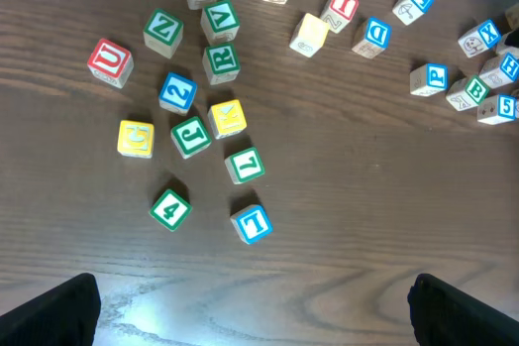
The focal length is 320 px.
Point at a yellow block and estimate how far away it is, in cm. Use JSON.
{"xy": [136, 138], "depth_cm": 30.2}
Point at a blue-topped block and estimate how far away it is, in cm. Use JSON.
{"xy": [180, 87], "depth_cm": 31.5}
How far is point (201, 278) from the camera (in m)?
0.340
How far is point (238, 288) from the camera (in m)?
0.349
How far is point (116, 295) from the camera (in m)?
0.319
